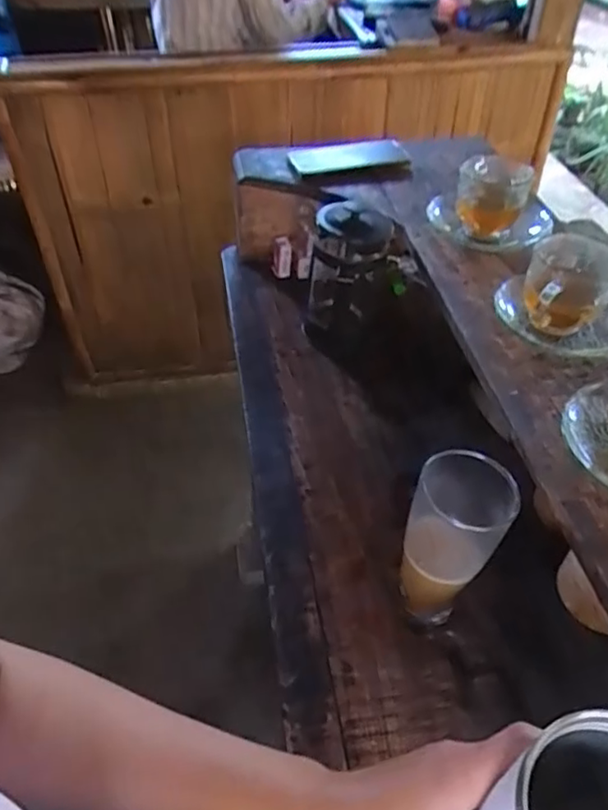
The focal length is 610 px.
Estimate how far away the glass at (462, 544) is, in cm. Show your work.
Edge pixels: (502, 465), (407, 611)
True span ≈ 13.9 cm
Span in the image = √((502 - 407)² + (611 - 465)²) = 174 px
Depth = focal length · true span / span in the image = 610 · 13.9 / 174 = 48.7 cm
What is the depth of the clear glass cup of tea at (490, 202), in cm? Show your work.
Edge pixels: (487, 154), (487, 239)
True span ≈ 9.8 cm
Span in the image = 239 - 154 = 85 px
Depth = focal length · true span / span in the image = 610 · 9.8 / 85 = 70.3 cm
